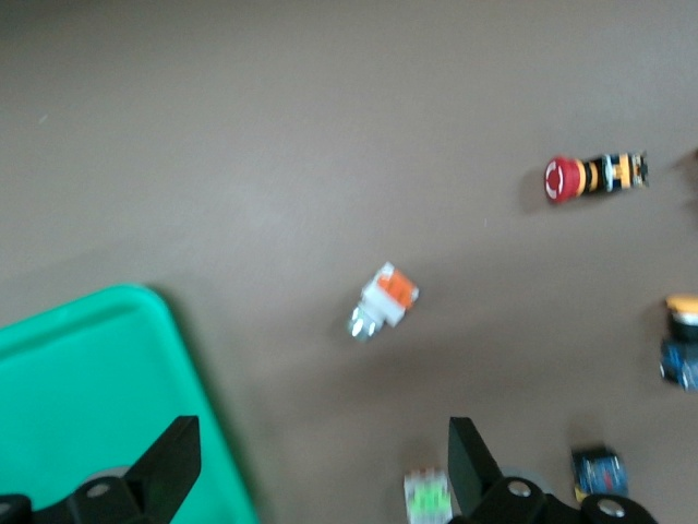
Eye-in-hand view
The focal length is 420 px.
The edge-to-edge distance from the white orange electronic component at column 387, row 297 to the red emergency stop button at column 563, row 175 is 0.145 meters.
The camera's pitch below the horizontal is 87°.
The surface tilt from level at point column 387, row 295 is 2°.
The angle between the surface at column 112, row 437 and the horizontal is 1°.
